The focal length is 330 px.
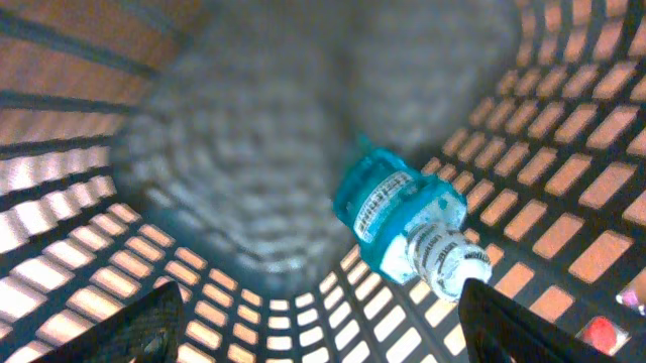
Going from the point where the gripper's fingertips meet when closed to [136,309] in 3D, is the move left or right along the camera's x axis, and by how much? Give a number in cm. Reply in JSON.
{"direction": "left", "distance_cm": 4.2}

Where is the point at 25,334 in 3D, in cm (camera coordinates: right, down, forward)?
(-14.8, 7.6, 16.1)

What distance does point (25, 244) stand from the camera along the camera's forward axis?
18.8 centimetres

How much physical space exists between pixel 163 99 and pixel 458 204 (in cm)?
24.6

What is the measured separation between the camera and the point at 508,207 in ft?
0.695

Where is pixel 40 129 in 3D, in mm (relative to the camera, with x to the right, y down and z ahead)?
(-164, -30, 188)

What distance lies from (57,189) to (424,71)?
30.8 centimetres

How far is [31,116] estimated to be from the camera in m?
0.175

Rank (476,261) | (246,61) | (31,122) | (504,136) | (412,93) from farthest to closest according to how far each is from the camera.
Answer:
(412,93) > (246,61) > (504,136) > (31,122) > (476,261)

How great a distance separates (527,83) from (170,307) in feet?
0.995

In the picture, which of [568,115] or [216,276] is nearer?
[568,115]

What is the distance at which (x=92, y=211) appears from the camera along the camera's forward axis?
0.245m

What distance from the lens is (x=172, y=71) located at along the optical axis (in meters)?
0.268

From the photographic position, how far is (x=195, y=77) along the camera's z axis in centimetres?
27.8

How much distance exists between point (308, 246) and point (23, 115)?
0.236 metres

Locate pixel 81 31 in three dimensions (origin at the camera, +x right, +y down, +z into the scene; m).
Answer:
(-0.122, -0.076, 0.163)

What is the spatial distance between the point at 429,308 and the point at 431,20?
244 millimetres

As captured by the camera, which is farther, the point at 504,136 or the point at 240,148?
the point at 240,148

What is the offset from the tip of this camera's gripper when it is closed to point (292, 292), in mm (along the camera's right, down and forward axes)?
(-31, 78, 234)

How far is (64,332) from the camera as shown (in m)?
0.174

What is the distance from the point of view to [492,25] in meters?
0.299

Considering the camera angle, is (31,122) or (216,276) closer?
(31,122)

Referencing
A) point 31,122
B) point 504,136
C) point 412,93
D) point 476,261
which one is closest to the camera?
point 476,261

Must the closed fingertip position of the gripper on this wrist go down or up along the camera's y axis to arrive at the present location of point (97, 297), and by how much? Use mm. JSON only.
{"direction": "down", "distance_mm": 38}

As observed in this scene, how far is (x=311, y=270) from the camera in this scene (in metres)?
0.333

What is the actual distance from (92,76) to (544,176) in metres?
0.284

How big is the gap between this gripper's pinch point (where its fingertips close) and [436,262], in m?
0.082
